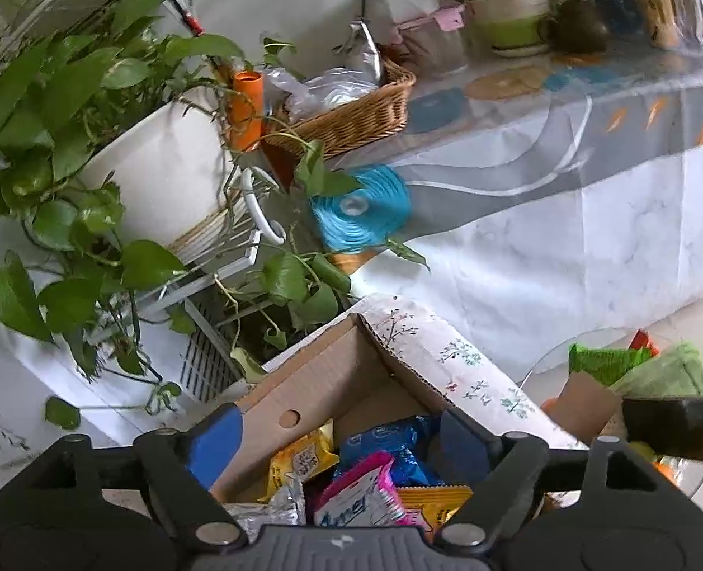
[request] How far into the scene is the spot at pixel column 449, row 208, counting from the camera?
[reply] roughly 0.439 metres
[request] What depth would a depth sensor at the camera report for the spot at pixel column 34, row 414?
[reply] roughly 0.396 metres
[request] The spot at pixel column 154, row 292 — depth?
[reply] roughly 0.387 metres
